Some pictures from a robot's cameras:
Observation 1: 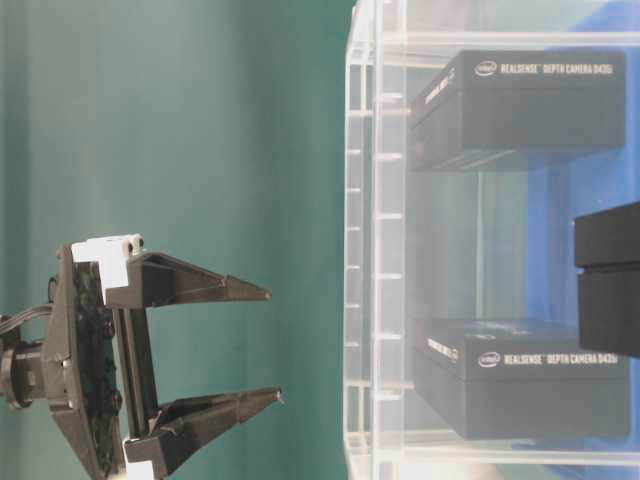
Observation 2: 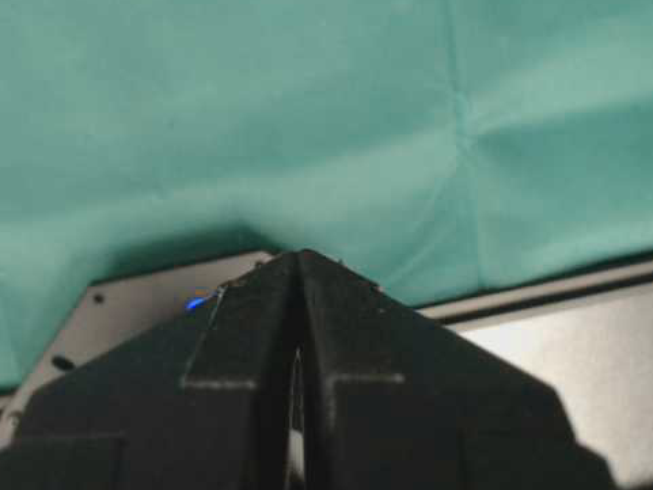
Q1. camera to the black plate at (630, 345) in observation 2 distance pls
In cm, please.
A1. 49.5cm.

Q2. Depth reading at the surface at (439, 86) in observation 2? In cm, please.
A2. 42.0cm.

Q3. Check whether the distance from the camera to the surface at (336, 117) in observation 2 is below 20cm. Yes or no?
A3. No.

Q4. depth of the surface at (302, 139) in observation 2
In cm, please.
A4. 42.0cm.

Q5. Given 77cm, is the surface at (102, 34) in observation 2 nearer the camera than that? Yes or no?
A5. Yes.

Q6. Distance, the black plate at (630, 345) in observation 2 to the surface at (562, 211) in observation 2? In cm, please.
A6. 9.6cm.

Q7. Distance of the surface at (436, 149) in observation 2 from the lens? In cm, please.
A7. 43.2cm.

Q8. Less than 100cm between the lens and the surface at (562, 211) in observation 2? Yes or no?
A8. Yes.

